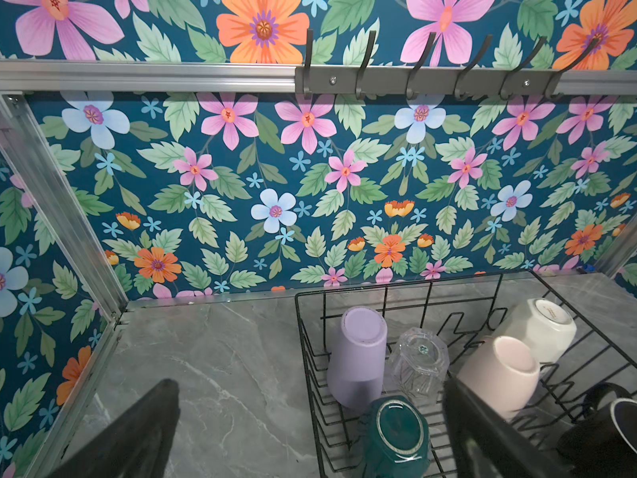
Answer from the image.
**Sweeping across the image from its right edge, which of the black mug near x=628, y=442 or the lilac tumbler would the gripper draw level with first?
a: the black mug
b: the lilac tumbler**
a

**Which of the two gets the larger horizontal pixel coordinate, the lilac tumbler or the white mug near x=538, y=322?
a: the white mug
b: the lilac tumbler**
a

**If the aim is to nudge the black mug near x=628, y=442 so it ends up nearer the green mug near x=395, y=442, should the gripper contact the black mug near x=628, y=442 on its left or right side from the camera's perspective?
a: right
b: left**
a

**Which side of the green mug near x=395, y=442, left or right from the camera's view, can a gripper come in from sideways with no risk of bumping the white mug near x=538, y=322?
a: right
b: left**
b

